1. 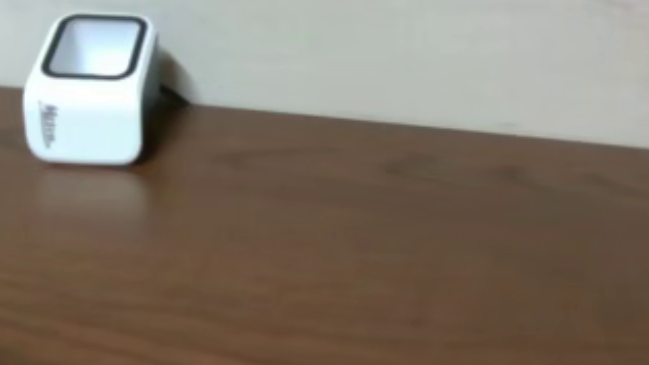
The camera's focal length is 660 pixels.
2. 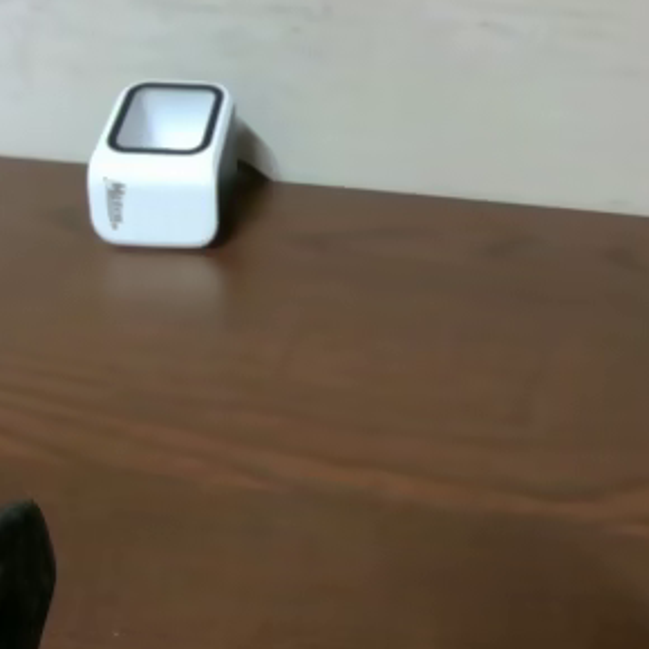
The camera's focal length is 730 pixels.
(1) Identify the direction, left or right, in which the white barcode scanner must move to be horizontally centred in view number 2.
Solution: Right.
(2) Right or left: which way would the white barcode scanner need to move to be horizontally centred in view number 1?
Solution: Right.
